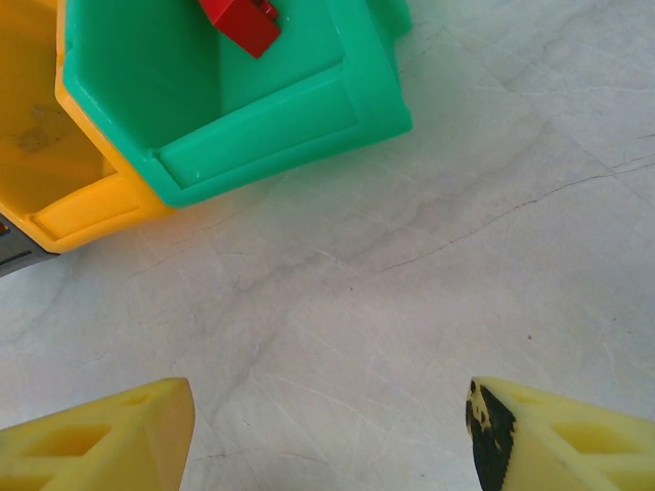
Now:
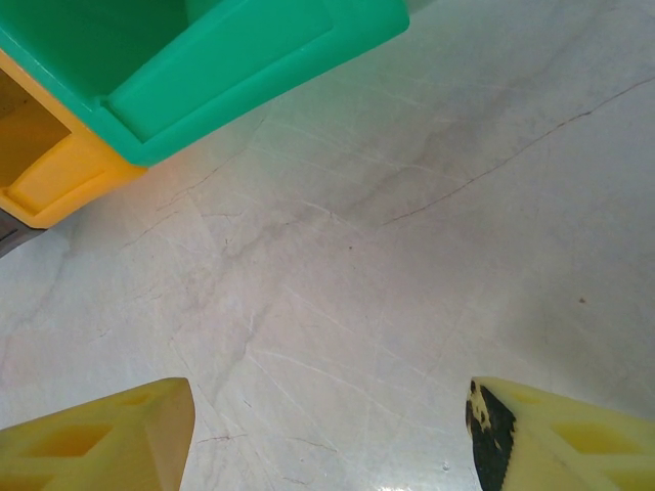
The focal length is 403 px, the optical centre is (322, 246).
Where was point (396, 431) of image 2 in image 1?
[382, 444]
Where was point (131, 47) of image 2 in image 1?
[177, 110]
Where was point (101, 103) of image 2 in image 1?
[153, 155]
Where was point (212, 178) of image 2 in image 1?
[229, 221]
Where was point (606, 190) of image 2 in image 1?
[547, 257]
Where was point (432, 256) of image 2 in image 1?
[418, 298]
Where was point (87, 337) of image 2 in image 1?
[81, 359]
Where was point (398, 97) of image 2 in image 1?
[397, 173]
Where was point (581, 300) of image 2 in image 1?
[529, 337]
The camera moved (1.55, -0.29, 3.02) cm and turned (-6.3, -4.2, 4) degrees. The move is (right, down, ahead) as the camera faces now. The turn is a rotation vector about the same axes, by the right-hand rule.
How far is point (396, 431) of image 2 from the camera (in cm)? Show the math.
Same point in image 1: (382, 444)
Lens distortion: small
Without the rotation = (382, 444) rotated by (6.3, 4.2, -4) degrees = (421, 389)
Parallax in y = 389 − 431 = -42 px
Pixels from centre = 389 − 246 = 143 px
Depth = (focal length × move down − pixels from centre × move ahead) / parallax = (403 × (-0.29) − 143 × 3.02) / (-42) = (-116.87 − 431.86) / (-42) = -548.73 / (-42) = 13.1 cm
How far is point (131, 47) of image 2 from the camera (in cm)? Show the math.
Same point in image 1: (177, 110)
Lens distortion: small
Without the rotation = (177, 110) rotated by (6.3, 4.2, -4) degrees = (193, 72)
Parallax in x = 193 − 131 = 62 px
Pixels from centre = 193 − 322 = -129 px
Depth = (focal length × move right − pixels from centre × move ahead) / parallax = (403 × 1.55 − (-129) × 3.02) / 62 = (624.65 − (-389.58)) / 62 = 1014.23 / 62 = 16.4 cm
